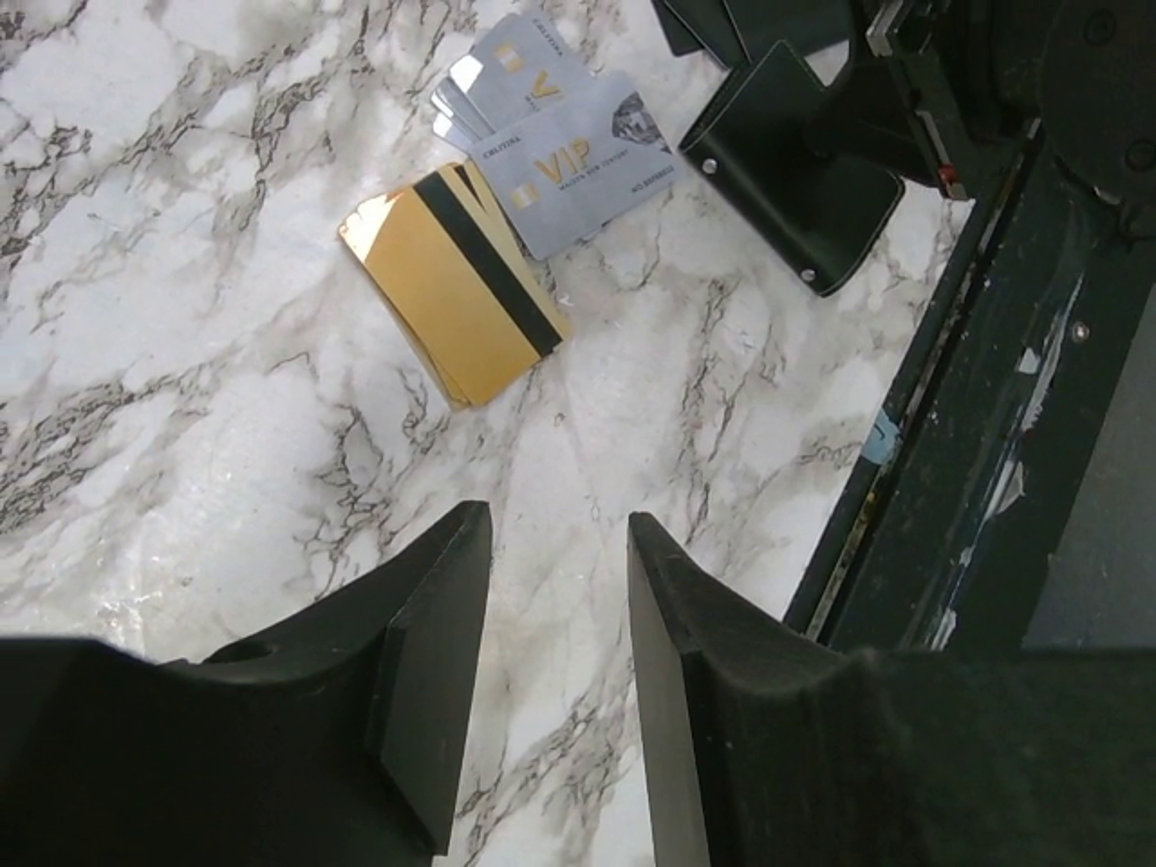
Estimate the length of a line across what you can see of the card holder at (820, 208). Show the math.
Actual size ≈ 10.7 cm
Edges: (723, 86), (874, 245)
Size in the image = √((874 − 723)² + (245 − 86)²) = 219 px
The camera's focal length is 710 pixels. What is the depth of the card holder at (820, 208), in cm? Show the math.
Depth = focal length × actual size ÷ size in the image = 710 × 10.7 ÷ 219 = 34.7 cm
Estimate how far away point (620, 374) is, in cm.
31.8
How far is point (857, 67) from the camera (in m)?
0.27
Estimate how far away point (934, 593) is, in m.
0.38
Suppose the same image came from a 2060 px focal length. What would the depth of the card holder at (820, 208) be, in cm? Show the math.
Depth = focal length × actual size ÷ size in the image = 2060 × 10.7 ÷ 219 = 100.6 cm
